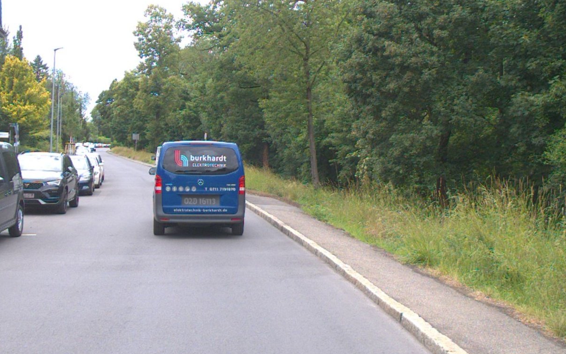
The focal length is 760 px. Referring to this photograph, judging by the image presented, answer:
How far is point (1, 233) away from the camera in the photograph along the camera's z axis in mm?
12790

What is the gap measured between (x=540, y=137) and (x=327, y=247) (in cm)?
1036

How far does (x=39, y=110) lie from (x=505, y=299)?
67.7 m

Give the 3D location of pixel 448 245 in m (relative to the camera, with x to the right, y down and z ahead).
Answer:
(2.37, 0.93, 11.06)

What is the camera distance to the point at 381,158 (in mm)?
24793

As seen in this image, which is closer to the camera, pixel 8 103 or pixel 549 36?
pixel 549 36

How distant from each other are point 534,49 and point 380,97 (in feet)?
14.2

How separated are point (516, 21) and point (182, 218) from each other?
34.6 ft

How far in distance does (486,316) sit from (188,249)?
18.5 feet

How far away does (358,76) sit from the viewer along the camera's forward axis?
69.9 ft

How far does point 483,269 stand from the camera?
10784mm

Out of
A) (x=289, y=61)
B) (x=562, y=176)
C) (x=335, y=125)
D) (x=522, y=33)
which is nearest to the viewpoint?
(x=562, y=176)

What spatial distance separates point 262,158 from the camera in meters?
68.2

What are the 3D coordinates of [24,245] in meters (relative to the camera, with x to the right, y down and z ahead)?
(-3.84, 0.96, 11.15)

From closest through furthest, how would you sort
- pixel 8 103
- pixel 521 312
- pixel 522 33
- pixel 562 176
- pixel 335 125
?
1. pixel 521 312
2. pixel 562 176
3. pixel 522 33
4. pixel 335 125
5. pixel 8 103

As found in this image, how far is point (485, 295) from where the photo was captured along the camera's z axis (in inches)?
328

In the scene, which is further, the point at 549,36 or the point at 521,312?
the point at 549,36

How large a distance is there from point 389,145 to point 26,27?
57.8 meters

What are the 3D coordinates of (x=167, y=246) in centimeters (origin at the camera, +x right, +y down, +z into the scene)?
(-181, 105, 1195)

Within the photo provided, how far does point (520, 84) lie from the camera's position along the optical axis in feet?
64.2

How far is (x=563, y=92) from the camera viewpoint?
17.7m

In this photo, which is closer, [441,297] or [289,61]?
[441,297]

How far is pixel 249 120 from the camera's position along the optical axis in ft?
221
